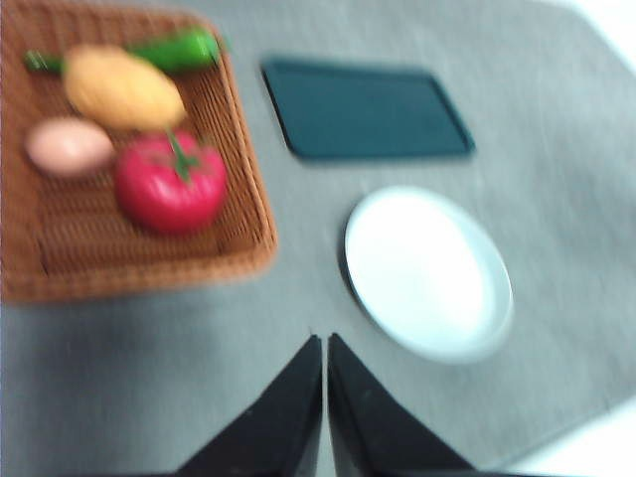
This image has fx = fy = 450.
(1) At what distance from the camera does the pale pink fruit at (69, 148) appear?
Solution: 34.6 cm
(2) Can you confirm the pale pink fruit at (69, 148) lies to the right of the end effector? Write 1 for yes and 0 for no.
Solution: 0
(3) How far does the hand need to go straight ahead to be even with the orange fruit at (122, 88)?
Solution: 28.1 cm
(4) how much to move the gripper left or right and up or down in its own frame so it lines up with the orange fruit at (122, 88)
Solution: Left by 16.5 cm, up by 5.6 cm
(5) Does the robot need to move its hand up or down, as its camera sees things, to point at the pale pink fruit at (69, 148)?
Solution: Up
